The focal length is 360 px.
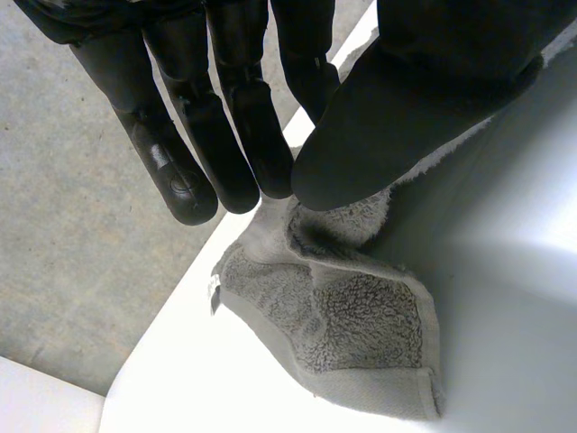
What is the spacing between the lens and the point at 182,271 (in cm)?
69.1

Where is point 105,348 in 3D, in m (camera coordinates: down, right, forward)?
(0.241, -0.343, 0.654)

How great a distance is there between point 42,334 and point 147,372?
0.242 meters

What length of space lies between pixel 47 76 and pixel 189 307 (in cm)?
45.0

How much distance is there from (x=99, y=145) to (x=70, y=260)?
8.21 inches

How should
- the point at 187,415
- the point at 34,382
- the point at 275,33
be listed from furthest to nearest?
the point at 275,33 > the point at 34,382 > the point at 187,415

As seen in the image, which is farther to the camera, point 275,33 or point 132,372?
point 275,33

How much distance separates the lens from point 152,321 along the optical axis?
0.675 metres

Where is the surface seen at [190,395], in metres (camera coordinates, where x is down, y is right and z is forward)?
(0.180, -0.101, 0.359)

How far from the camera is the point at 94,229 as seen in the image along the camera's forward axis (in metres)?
0.629

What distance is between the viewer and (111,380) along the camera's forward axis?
0.658 metres

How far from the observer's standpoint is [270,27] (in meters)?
0.709

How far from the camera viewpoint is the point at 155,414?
1.330ft

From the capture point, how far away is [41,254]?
60.3 cm

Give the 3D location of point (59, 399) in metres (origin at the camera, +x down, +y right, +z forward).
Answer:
(0.293, -0.376, 0.572)

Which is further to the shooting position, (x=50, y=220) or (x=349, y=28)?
(x=349, y=28)

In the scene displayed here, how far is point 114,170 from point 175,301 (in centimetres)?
26.0

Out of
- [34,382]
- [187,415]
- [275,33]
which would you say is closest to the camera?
[187,415]

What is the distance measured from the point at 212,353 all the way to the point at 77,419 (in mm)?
355

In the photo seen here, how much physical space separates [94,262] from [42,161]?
19.1 cm

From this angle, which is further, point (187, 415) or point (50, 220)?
point (50, 220)

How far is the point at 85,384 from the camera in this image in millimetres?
643

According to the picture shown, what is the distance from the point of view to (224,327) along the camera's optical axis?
386mm
